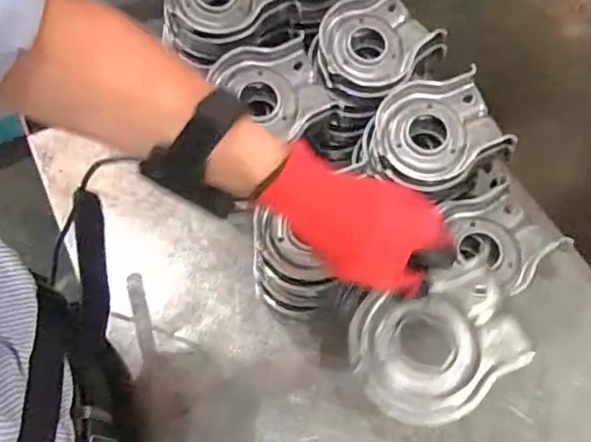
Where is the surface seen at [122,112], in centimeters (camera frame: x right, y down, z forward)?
(-10.0, -6.3, 33.1)

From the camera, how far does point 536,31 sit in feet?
6.43

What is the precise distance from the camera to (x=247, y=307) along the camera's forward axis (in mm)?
595

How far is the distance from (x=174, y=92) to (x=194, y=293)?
1.051 ft

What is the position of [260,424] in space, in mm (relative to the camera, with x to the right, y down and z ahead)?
(-34, 194, 544)

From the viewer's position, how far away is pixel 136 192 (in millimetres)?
669

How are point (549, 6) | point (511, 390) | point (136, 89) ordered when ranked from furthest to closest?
1. point (549, 6)
2. point (511, 390)
3. point (136, 89)

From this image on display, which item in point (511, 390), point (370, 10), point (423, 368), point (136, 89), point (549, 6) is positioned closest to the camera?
point (136, 89)

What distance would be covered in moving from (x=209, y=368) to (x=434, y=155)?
0.31 meters

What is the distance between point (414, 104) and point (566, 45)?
1.62 metres

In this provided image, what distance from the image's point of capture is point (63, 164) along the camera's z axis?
0.69 m

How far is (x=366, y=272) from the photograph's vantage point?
351 millimetres

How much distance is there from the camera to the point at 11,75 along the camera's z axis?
0.33 m

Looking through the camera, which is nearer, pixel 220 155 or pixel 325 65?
pixel 220 155

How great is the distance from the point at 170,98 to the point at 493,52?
1.94 m

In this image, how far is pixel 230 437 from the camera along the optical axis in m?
0.53

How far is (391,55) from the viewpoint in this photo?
605 mm

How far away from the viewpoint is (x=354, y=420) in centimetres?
54.6

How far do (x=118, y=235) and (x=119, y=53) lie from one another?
1.169ft

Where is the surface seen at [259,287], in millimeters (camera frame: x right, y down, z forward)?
(-38, 70, 599)

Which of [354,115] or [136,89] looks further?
[354,115]

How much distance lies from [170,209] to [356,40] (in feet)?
0.93
